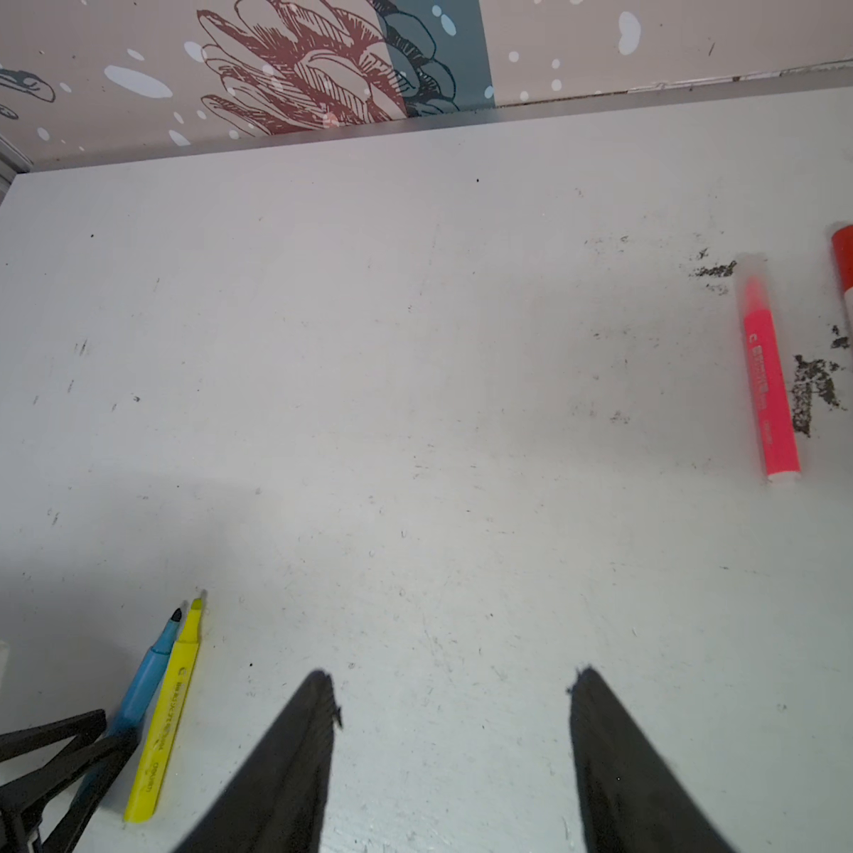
Exercise: find the lateral displacement from the fingertips to the pink pen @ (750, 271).
A: right by 19.4 centimetres
B: left by 19.4 centimetres
A
what's the forward distance to the pink pen from the fingertips along the gripper's axis
A: 25.0 centimetres
B: 41.6 centimetres
A
Does the TCP fall short of the yellow plastic marker after 20 centimetres along its heading?
A: Yes
B: No
B
Which way is the yellow plastic marker from the gripper, left or right?
A: right
B: left
B
From what the wrist cam shows, up or down to be dead-on the pink pen?
A: up
B: down
A
According to the camera on the gripper, do we move up or down to point at the yellow plastic marker?
A: down
B: up
A
